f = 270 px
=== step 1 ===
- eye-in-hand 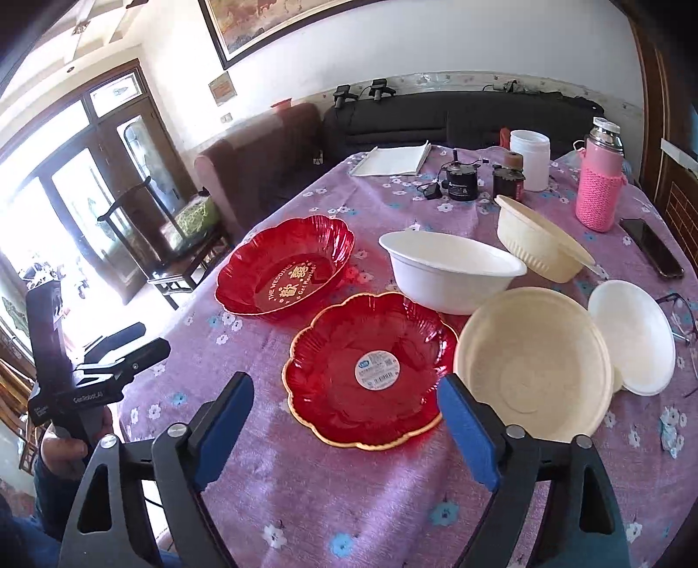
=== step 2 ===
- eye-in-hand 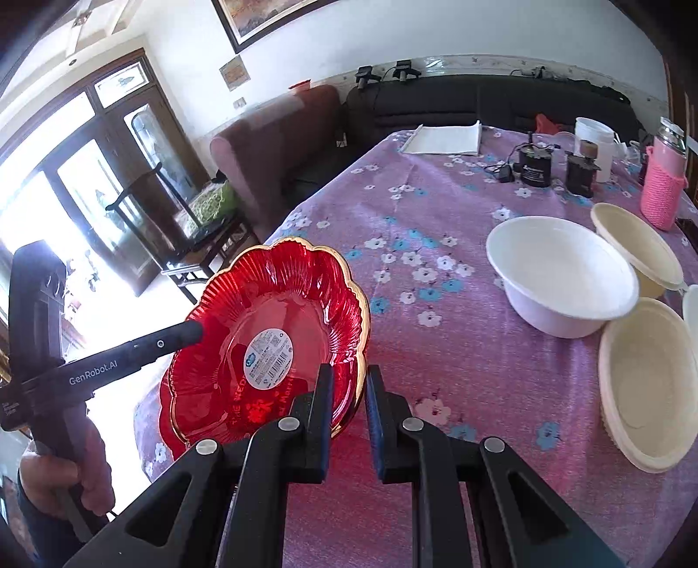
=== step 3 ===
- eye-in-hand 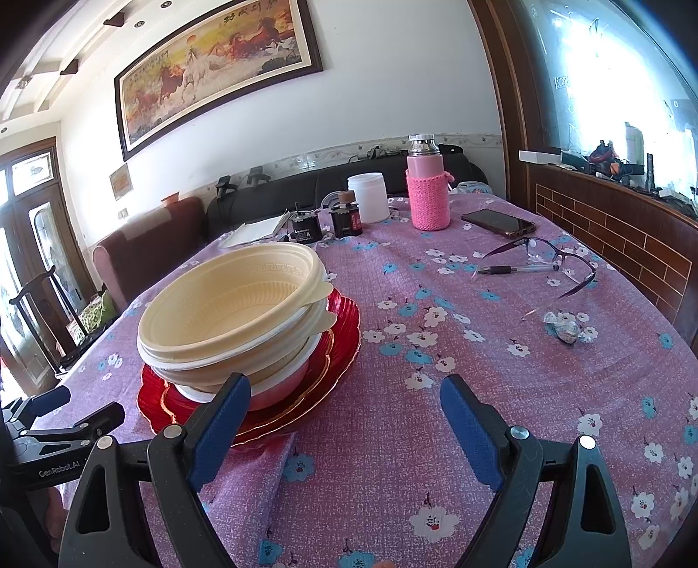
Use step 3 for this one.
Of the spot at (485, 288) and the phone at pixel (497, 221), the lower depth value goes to the spot at (485, 288).
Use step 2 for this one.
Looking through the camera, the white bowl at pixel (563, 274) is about 206 millimeters away.
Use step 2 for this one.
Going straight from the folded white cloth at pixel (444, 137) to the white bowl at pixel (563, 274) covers 479 millimeters.
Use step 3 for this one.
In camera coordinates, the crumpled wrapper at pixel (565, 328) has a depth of 183 millimeters.
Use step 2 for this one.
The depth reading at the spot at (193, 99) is 1936 millimeters.
